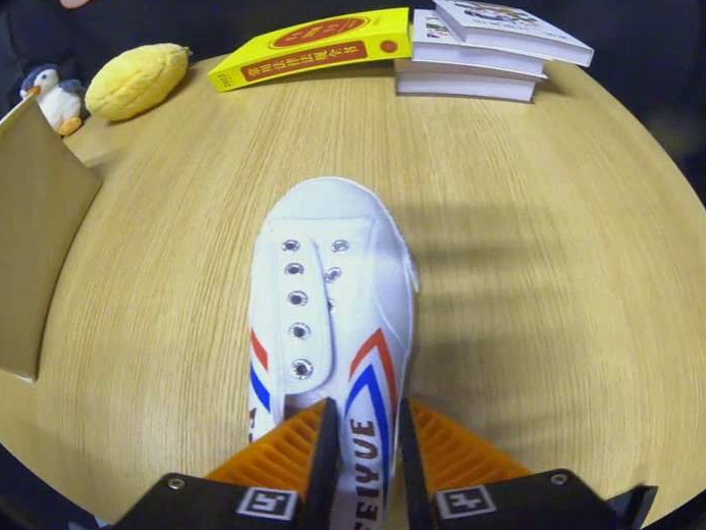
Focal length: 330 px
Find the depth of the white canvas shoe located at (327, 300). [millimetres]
The white canvas shoe located at (327, 300) sits about 145 millimetres away.
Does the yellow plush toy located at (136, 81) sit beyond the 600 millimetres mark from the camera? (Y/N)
N
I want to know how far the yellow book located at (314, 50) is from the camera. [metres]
Estimated at 0.299 metres.
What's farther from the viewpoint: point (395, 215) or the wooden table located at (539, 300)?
Point (395, 215) is the more distant one.
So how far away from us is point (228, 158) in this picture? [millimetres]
The camera is 279 millimetres from point (228, 158).
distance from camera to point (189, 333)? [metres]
It's 0.191 metres away.
